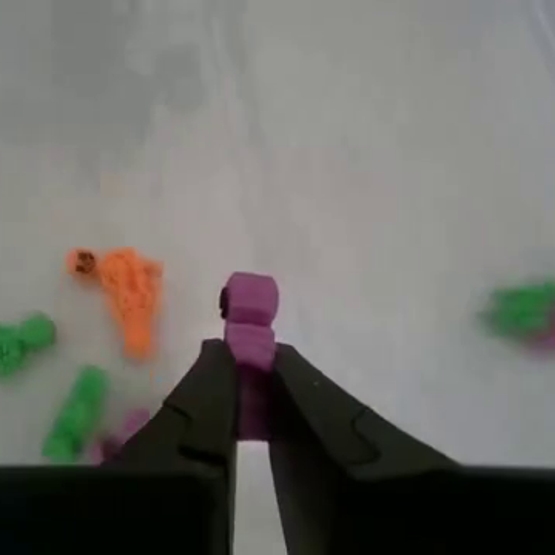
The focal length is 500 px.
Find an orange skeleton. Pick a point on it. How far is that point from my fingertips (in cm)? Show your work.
Where the fingertips would meet: pixel (255, 366), depth ≈ 10.9 cm
Orange skeleton: pixel (125, 272), depth ≈ 19.3 cm
Ahead = object depth − fingertip depth = 19.3 − 10.9 = 8.4 cm
Right of the fingertips ≈ -4.2 cm
Down from the fingertips ≈ -2.2 cm
Total distance = √(ahead² + right² + down²) = √(8.4² + (-4.2)² + (-2.2)²) = 9.6 cm
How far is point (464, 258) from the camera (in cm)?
21.9
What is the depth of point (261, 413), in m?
0.098
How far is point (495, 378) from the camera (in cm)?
20.1
